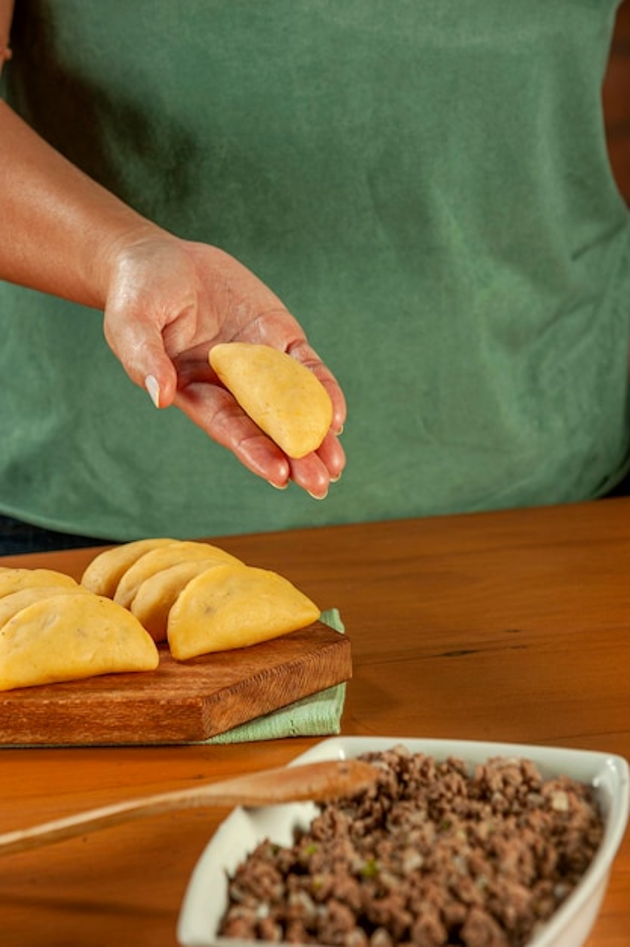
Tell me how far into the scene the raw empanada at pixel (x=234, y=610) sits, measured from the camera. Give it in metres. 1.14 metres.
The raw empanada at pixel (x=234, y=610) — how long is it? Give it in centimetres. 8 centimetres.
